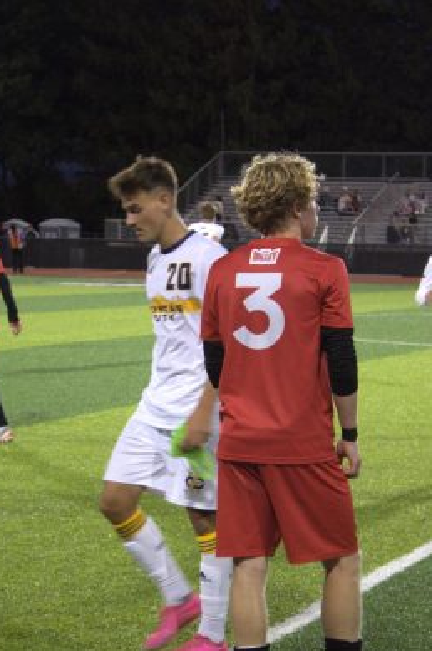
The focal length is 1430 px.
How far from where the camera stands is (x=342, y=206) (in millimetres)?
50530

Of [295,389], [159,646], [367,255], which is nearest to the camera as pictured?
[295,389]

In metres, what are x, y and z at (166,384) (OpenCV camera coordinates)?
(-0.21, 0.25, 6.10)

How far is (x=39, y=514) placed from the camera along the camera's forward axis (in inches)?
359

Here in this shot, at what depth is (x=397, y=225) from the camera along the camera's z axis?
48.2m

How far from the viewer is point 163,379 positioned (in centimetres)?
611

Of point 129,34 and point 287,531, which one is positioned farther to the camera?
point 129,34

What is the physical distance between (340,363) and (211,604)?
146cm

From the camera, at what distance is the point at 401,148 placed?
250 ft

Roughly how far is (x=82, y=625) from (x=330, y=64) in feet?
234

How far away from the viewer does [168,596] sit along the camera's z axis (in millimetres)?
6197

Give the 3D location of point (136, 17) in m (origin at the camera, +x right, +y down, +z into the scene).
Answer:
(-4.35, -16.88, 79.24)

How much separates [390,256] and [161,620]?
135 feet

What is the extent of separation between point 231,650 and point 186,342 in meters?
1.32

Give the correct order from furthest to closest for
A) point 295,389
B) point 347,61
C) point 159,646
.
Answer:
point 347,61 > point 159,646 > point 295,389

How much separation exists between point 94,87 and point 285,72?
1046cm

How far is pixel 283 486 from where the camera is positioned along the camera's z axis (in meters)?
4.90

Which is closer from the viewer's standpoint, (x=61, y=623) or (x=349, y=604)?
(x=349, y=604)

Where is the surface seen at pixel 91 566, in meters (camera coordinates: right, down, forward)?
(-0.67, 1.29, 7.65)

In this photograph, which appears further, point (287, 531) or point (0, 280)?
point (0, 280)

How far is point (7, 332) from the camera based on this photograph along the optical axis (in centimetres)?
2436

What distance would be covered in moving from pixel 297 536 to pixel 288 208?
113 cm

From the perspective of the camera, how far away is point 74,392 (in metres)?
16.0
